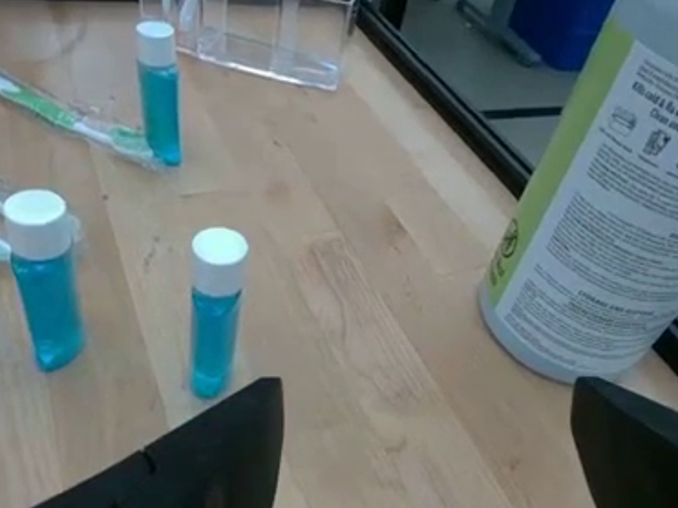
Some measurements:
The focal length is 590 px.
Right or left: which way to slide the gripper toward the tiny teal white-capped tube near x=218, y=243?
left

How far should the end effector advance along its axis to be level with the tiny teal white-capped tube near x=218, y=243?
~13.5 cm

